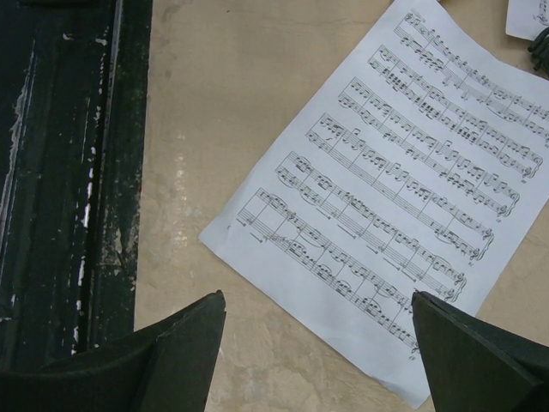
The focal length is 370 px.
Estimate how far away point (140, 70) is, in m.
0.340
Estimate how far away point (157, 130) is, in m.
0.323
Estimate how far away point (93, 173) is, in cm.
30.8
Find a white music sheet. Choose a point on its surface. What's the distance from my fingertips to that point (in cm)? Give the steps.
Where the fingertips would meet: at (318, 302), depth: about 14.6 cm
White music sheet: at (384, 206), depth: about 30.7 cm
Forward = object depth - fingertip depth = 30.7 - 14.6 = 16.1 cm
Right of the fingertips: about 5.2 cm
Down from the fingertips: about -3.9 cm
Straight-line distance = sqrt(forward^2 + right^2 + down^2) = sqrt(16.1^2 + 5.2^2 + (-3.9)^2) = 17.4 cm
